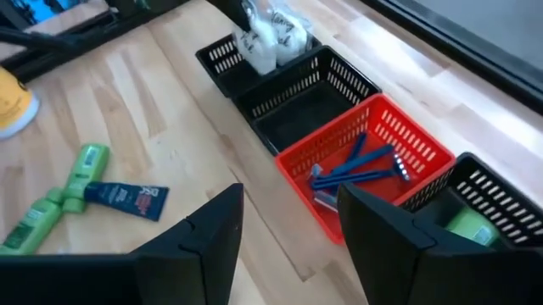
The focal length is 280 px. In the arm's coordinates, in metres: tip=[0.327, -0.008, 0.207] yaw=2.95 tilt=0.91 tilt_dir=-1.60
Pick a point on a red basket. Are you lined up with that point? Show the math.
Red basket: pixel (424, 148)
Where the gripper would land if lowered vertically: (322, 272)
Gap right in the image ≈ 0.123 m
Gap up in the image ≈ 0.119 m
Image right, in the arm's axes = (cos(yaw), sin(yaw)) = (cos(2.95), sin(2.95)) = (-0.982, 0.190)
Image up, in the arm's axes = (-sin(yaw), cos(yaw)) = (-0.190, -0.982)
Move = gap right × image right + gap up × image up = 0.123 × (-0.982, 0.190) + 0.119 × (-0.190, -0.982) = (-0.143, -0.093) m
Goal = tip + move = (0.327, -0.008) + (-0.143, -0.093) = (0.184, -0.101) m
Length of the move = √((-0.143)² + (-0.093)²) = 0.171 m
Lined up (within 0.02 m)? 0.171 ≥ 0.02, so no
